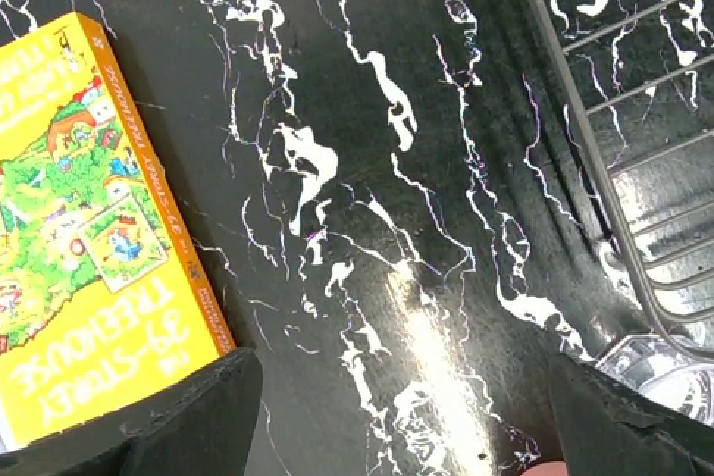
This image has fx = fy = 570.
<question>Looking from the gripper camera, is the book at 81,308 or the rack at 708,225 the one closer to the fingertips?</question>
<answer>The rack.</answer>
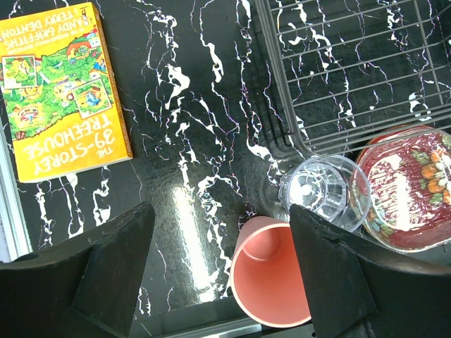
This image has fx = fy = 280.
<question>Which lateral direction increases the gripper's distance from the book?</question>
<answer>Right.</answer>
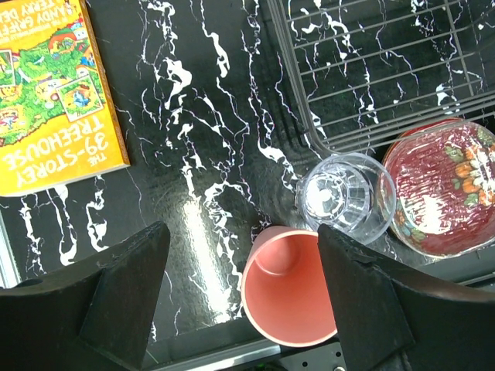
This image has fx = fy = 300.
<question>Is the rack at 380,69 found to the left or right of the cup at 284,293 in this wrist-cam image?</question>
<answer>Right.</answer>
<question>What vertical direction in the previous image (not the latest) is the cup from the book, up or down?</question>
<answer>Down.</answer>
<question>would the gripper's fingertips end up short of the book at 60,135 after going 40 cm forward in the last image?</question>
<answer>Nope.</answer>
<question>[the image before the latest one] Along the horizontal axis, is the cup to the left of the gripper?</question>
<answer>Nope.</answer>
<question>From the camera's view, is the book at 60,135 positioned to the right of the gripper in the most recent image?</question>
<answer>Nope.</answer>
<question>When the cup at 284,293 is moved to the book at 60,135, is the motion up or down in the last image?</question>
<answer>Up.</answer>
